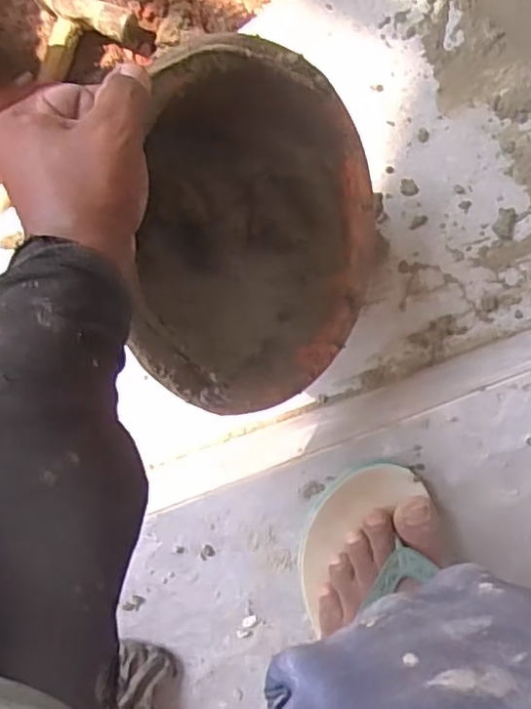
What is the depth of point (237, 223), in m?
0.447
